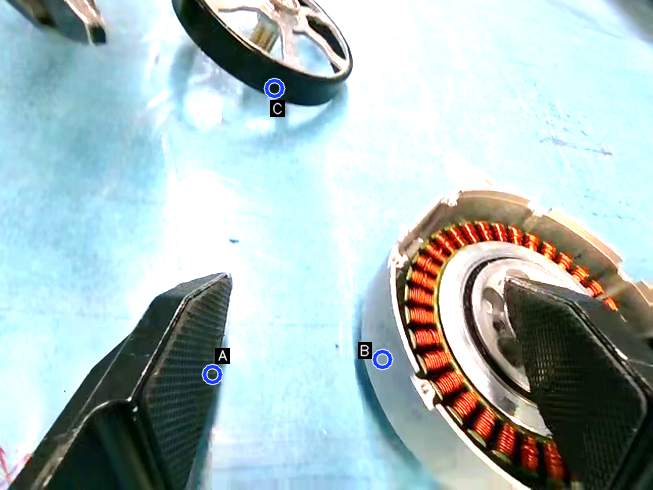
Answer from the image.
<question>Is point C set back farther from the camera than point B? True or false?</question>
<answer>true</answer>
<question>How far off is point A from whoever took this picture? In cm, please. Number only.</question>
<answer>8.5</answer>
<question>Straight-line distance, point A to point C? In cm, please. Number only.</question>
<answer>12.3</answer>
